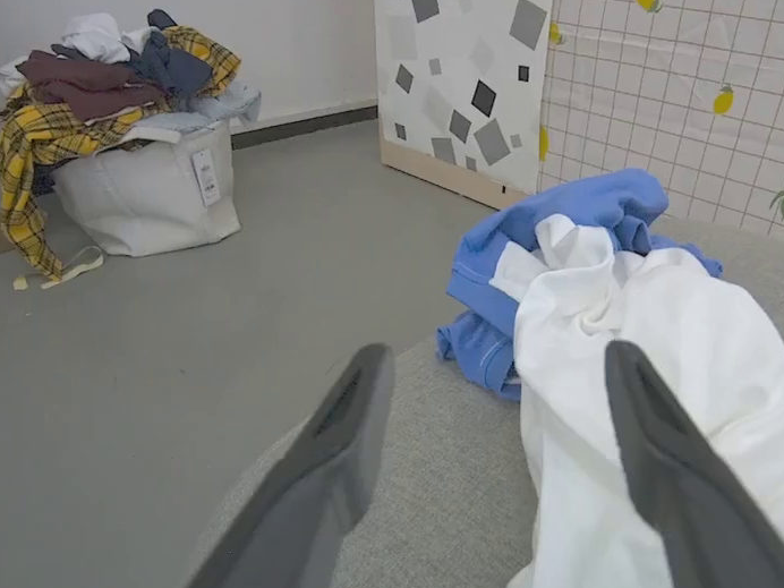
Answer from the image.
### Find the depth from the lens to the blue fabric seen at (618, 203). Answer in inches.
15.0 in

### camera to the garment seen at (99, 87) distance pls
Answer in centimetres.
99.0 cm

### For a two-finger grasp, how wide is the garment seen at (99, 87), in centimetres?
10.5 cm

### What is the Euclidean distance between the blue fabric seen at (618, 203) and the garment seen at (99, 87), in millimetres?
1047 mm

